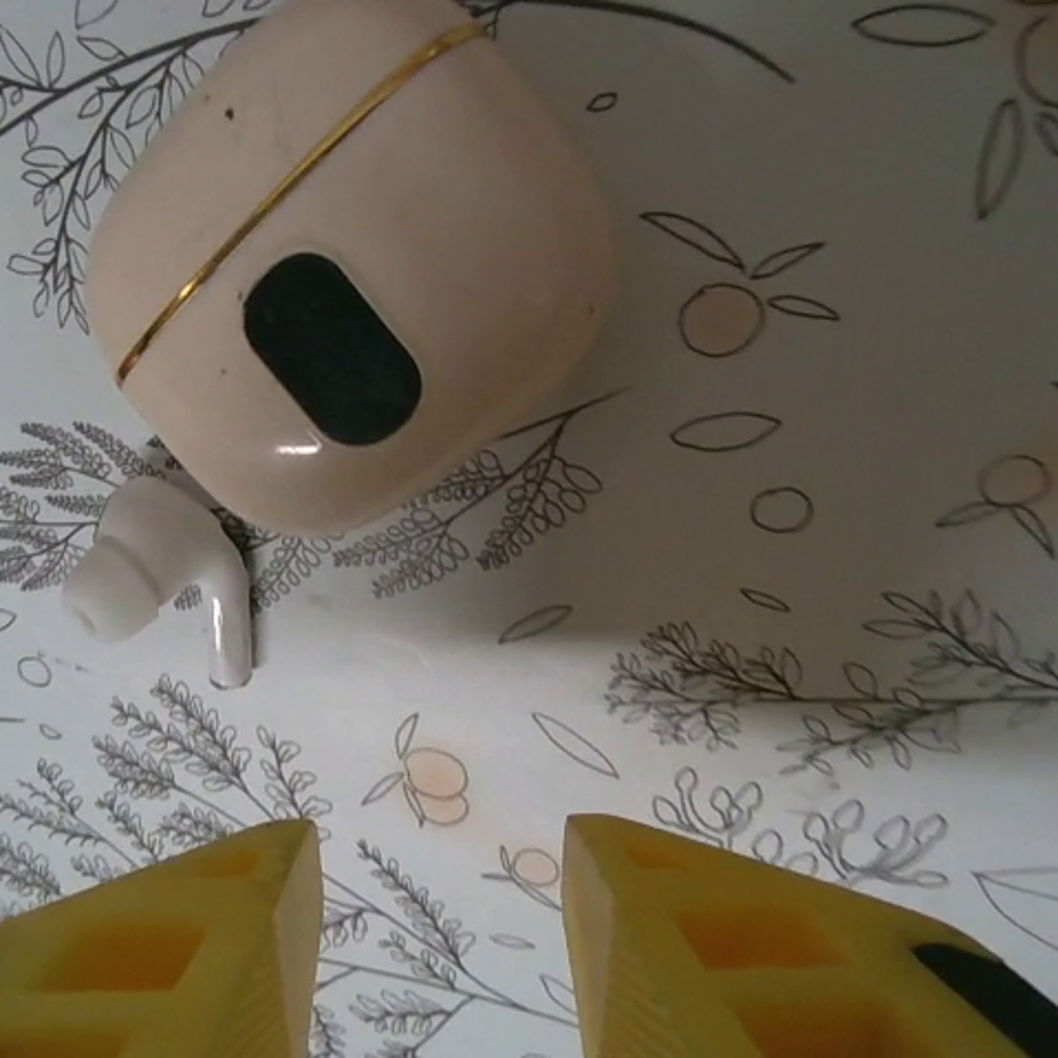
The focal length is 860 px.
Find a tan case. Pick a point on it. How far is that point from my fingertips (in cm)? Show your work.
Where the fingertips would meet: pixel (442, 856), depth ~ 9.3 cm
Tan case: pixel (349, 265), depth ~ 7.7 cm
Ahead = object depth - fingertip depth = 7.7 - 9.3 = -1.6 cm
Right of the fingertips ~ -0.9 cm
Down from the fingertips ~ -5.9 cm
Distance = sqrt(ahead**2 + right**2 + down**2) = sqrt((-1.6)**2 + (-0.9)**2 + (-5.9)**2) = 6.2 cm
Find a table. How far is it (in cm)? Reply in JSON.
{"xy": [867, 441], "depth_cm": 9.2}
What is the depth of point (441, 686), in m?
0.119
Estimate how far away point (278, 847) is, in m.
0.082
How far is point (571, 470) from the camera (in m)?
0.103
